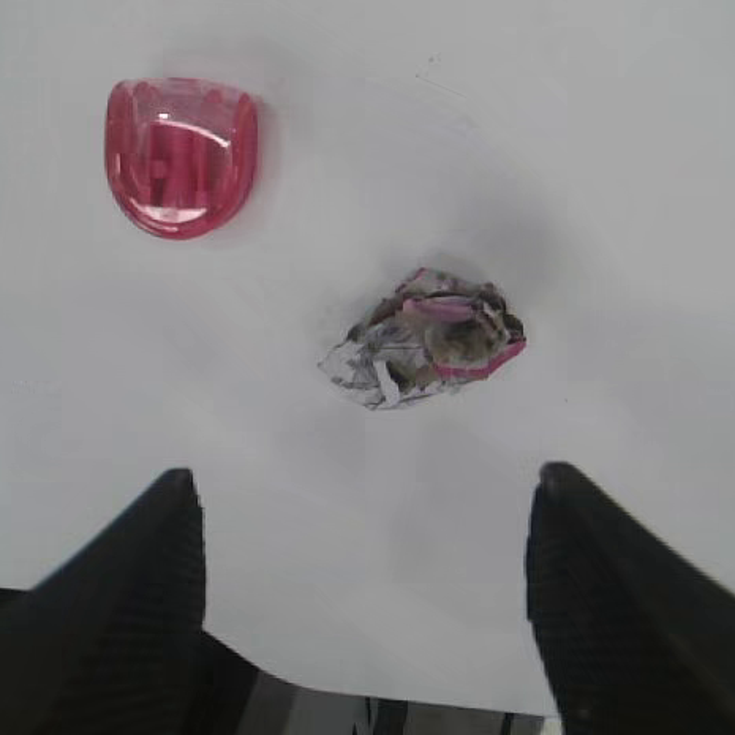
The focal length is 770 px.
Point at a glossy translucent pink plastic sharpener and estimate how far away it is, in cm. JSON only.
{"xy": [179, 154], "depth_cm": 19.7}
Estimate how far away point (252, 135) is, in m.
0.202
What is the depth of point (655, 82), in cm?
20.1
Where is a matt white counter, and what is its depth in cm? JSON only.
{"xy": [682, 166], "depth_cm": 20.5}
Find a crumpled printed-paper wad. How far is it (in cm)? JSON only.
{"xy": [424, 337], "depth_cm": 19.8}
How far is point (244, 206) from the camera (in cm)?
21.6
